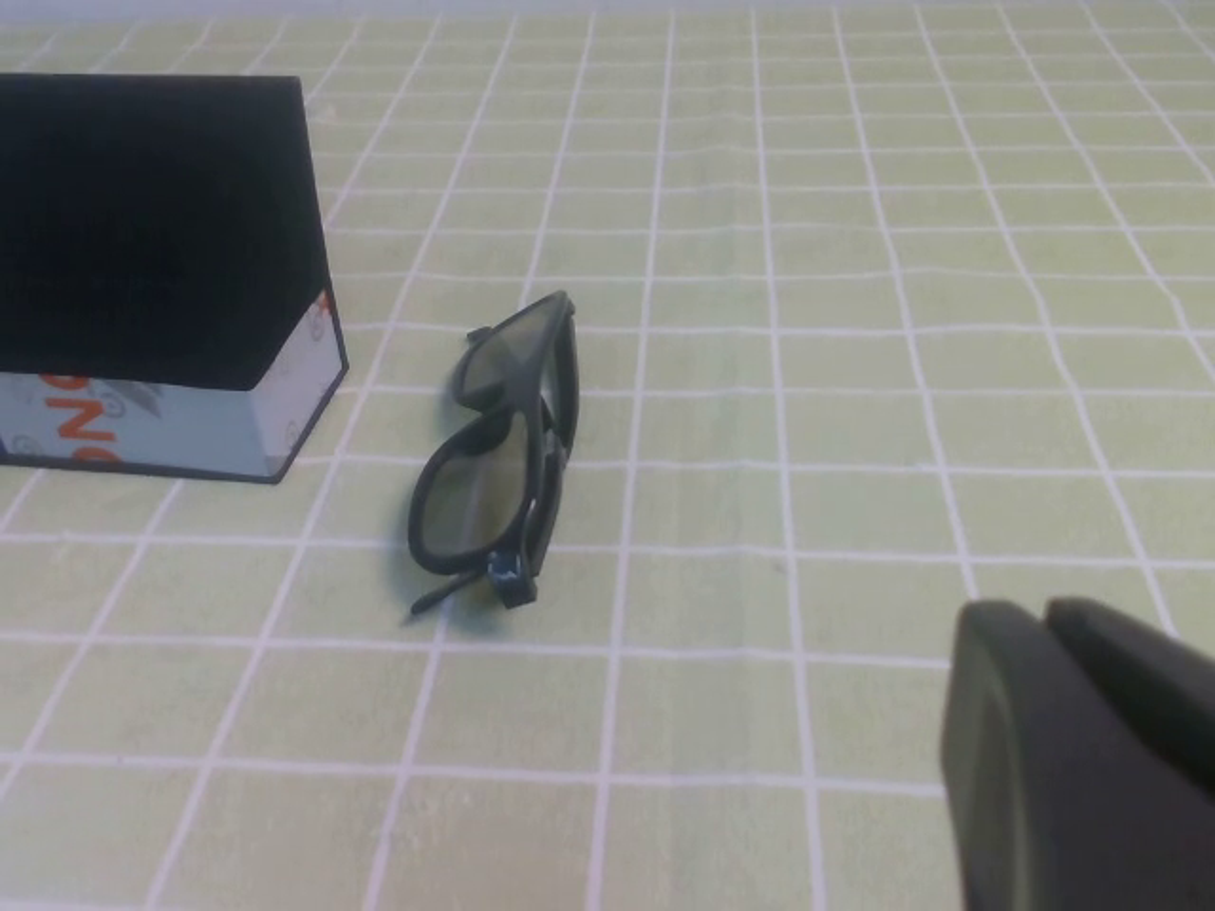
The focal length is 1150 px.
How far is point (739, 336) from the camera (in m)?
0.445
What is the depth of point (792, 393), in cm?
41.3
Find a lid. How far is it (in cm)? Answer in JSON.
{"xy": [162, 238], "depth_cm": 38.4}
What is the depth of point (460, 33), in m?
0.748
